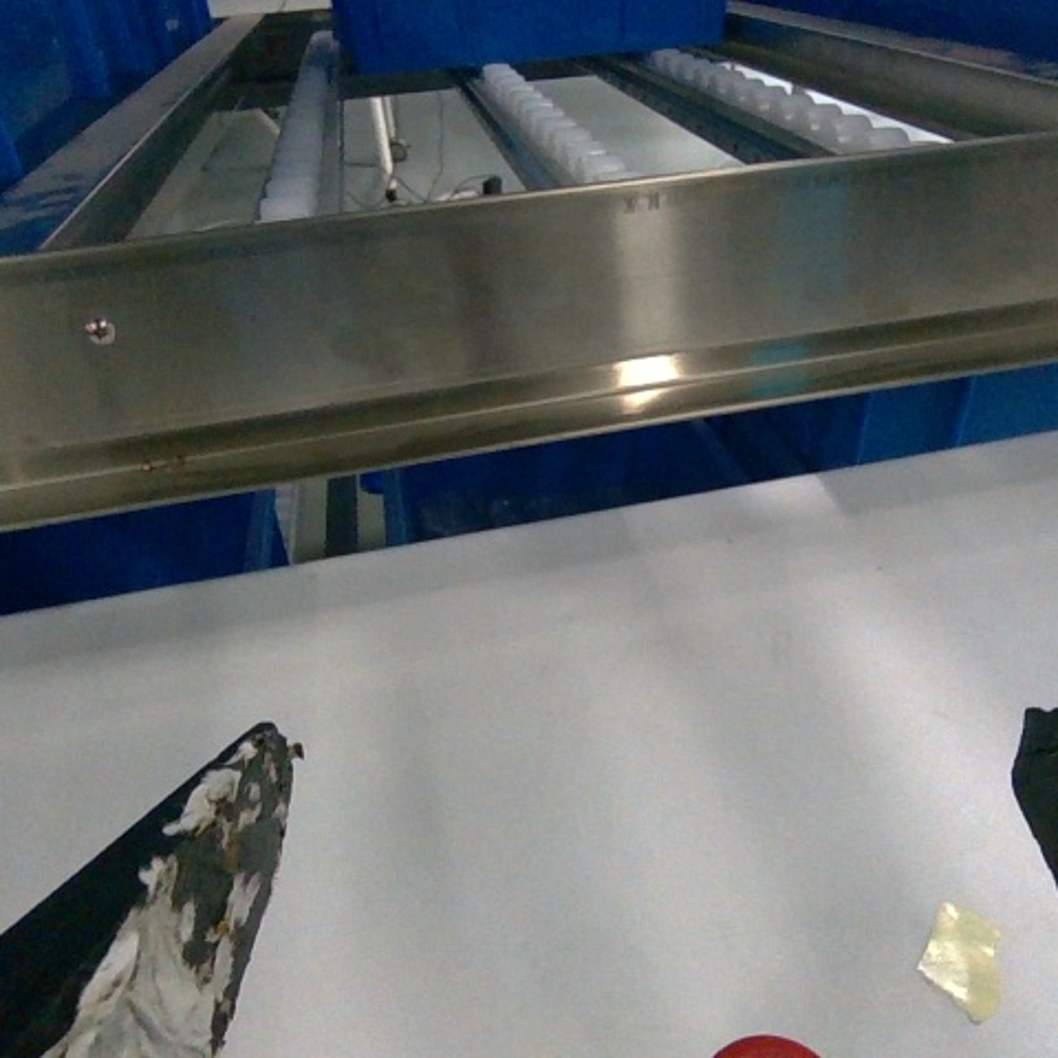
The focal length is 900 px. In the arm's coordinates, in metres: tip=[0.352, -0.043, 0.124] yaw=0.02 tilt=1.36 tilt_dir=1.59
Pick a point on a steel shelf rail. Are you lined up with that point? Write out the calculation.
Steel shelf rail: pixel (42, 386)
Going straight down, the gripper lands: below the image
Offset right in the image ≈ -0.193 m
Offset up in the image ≈ 0.203 m
Image right, in the arm's axes = (cos(yaw), sin(yaw)) = (cos(0.02), sin(0.02)) = (1.000, 0.020)
Image up, in the arm's axes = (-sin(yaw), cos(yaw)) = (-0.020, 1.000)
Move = offset right · image right + offset up · image up = -0.193 · (1.000, 0.020) + 0.203 · (-0.020, 1.000) = (-0.197, 0.199) m
New position = tip + move = (0.352, -0.043) + (-0.197, 0.199) = (0.155, 0.156) m
Length of the move = √((-0.197)² + 0.199²) = 0.280 m
Lined up (within 0.02 m)? 0.280 ≥ 0.02, so no
